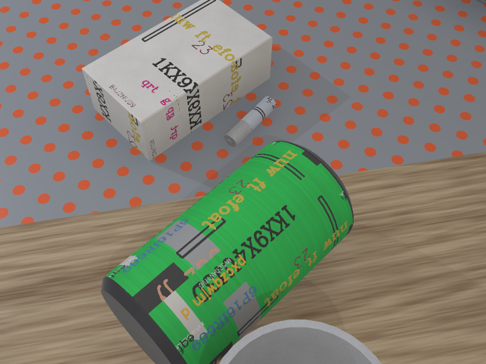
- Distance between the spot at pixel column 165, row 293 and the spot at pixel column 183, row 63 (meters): 0.17 metres
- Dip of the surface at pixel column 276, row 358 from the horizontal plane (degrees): 83°
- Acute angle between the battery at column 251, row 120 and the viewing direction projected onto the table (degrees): 38°
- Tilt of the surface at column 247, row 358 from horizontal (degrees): 83°
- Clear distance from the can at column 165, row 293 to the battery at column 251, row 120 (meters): 0.04 metres
